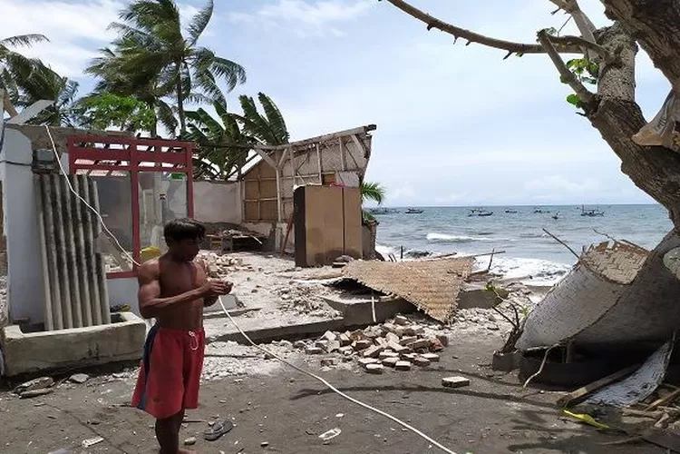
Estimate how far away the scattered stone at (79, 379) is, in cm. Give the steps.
Opposite edges: (68, 378), (89, 378)
Physical size ≈ 19.1 cm
Apparent size = 89 − 68 = 21 px
Focal length ≈ 570 px
Distance from the camera = focal length × physical size / apparent size = 570 × 19.1 / 21 = 518.4 cm
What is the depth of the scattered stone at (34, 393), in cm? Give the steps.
Opposite edges: (19, 395), (53, 390)
Physical size ≈ 29.9 cm
Apparent size = √((53 − 19)² + (395 − 390)²) = 34 px
Distance from the camera = focal length × physical size / apparent size = 570 × 29.9 / 34 = 501.3 cm
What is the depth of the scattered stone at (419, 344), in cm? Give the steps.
Opposite edges: (406, 345), (429, 342)
Physical size ≈ 25.4 cm
Apparent size = √((429 − 406)² + (345 − 342)²) = 23 px
Distance from the camera = focal length × physical size / apparent size = 570 × 25.4 / 23 = 629.5 cm
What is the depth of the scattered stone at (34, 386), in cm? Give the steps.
Opposite edges: (14, 392), (54, 382)
Physical size ≈ 35.9 cm
Apparent size = √((54 − 14)² + (392 − 382)²) = 41 px
Distance from the camera = focal length × physical size / apparent size = 570 × 35.9 / 41 = 499.1 cm
